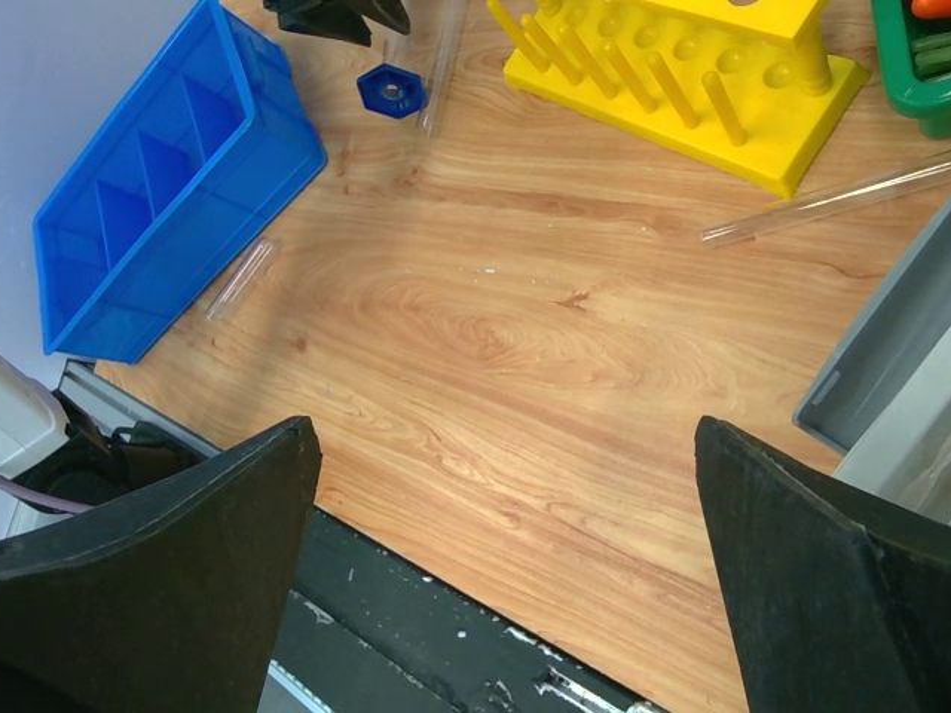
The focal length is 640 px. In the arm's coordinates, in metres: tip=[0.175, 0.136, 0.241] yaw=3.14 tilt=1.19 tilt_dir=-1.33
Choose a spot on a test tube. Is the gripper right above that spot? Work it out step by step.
Test tube: pixel (944, 170)
Going straight down, the gripper lands at: (726, 477)
Offset right in the picture ≈ 0.121 m
Offset up in the picture ≈ 0.146 m
Picture right, in the arm's axes = (cos(yaw), sin(yaw)) = (cos(3.14), sin(3.14)) = (-1.000, 0.002)
Picture up, in the arm's axes = (-sin(yaw), cos(yaw)) = (-0.002, -1.000)
Move = offset right * picture right + offset up * picture up = 0.121 * (-1.000, 0.002) + 0.146 * (-0.002, -1.000) = (-0.121, -0.146) m
Target = tip + move = (0.175, 0.136) + (-0.121, -0.146) = (0.054, -0.010) m
Length of the move = sqrt((-0.121)^2 + (-0.146)^2) = 0.190 m
Lined up (within 0.02 m)? 0.190 >= 0.02, so no
